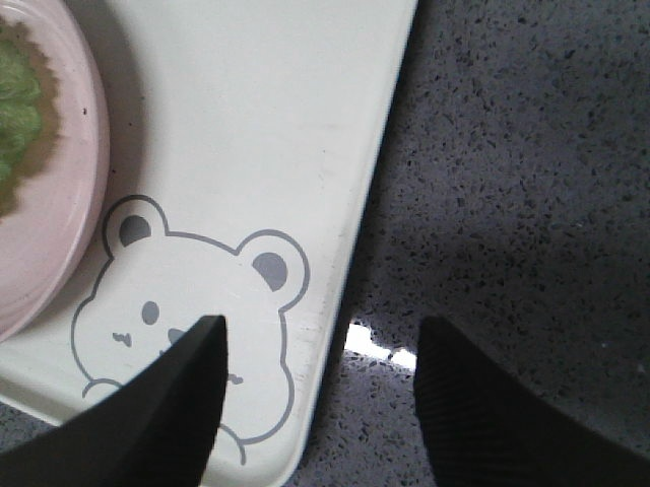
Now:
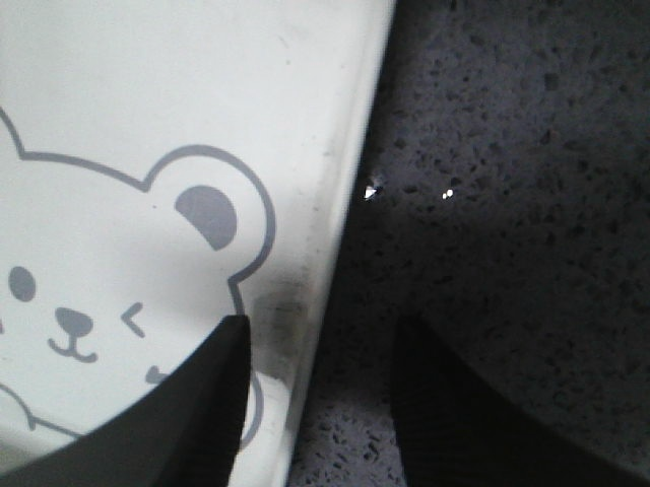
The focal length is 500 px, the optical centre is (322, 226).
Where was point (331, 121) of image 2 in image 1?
[344, 218]
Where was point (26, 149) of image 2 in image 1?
[170, 230]
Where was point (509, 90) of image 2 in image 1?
[438, 206]
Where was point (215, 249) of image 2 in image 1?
[273, 290]
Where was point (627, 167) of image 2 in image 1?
[502, 248]
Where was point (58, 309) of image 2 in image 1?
[170, 330]
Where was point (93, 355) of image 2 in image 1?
hidden
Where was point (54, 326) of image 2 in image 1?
[165, 341]
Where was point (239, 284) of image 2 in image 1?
[285, 313]
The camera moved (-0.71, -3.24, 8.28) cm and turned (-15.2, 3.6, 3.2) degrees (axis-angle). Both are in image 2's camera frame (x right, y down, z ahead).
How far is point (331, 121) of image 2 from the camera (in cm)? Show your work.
In image 1: (344, 218)
Lens distortion: small
Corrected for the turn = (344, 218) rotated by (15.2, -3.6, -3.2) degrees = (308, 81)
Disparity in y = 81 - 121 = -40 px
Pixels from centre = 81 - 226 = -145 px
Depth = (focal length × move down - pixels from centre × move ahead) / disparity = (500 × (-3.24) - (-145) × 8.28) / (-40) = (-1620 - (-1200.6)) / (-40) = -419.4 / (-40) = 10.5 cm
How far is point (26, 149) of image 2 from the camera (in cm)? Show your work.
In image 1: (170, 230)
Lens distortion: small
Corrected for the turn = (170, 230) rotated by (15.2, -3.6, -3.2) degrees = (126, 103)
Disparity in x = 126 - 26 = 100 px
Pixels from centre = 126 - 322 = -196 px
Depth = (focal length × move right - pixels from centre × move ahead) / disparity = (500 × (-0.71) - (-196) × 8.28) / 100 = (-355 - (-1622.88)) / 100 = 1267.88 / 100 = 12.7 cm
